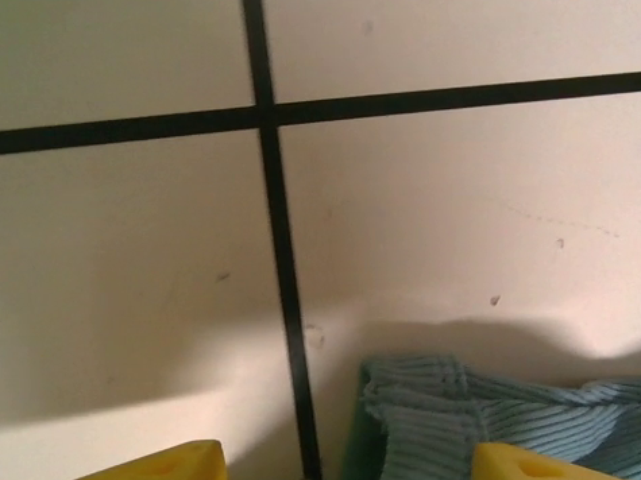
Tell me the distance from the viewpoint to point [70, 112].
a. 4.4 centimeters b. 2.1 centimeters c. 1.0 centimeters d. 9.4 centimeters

d

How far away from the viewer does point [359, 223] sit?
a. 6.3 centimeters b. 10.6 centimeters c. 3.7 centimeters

b

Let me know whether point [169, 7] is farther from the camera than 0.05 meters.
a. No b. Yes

b

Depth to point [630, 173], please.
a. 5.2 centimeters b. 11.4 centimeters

b

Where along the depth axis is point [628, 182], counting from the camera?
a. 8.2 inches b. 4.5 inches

b

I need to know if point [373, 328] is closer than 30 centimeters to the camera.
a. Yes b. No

a

